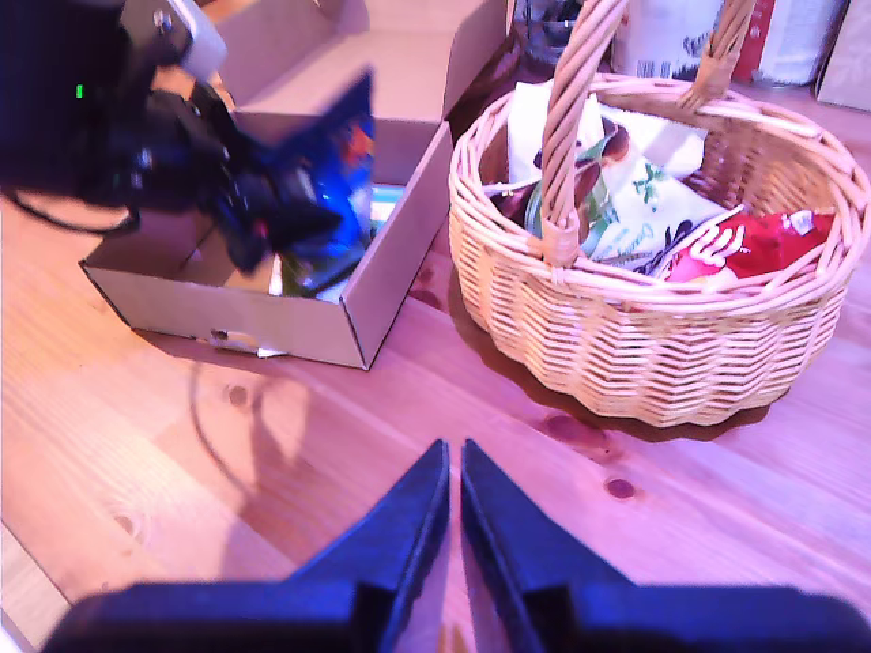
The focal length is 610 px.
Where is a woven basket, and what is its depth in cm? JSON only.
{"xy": [658, 353], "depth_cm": 29.3}
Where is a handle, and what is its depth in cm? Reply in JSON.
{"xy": [564, 230], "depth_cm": 26.1}
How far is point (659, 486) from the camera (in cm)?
33.5
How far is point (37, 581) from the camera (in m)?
0.343
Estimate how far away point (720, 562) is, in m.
0.306
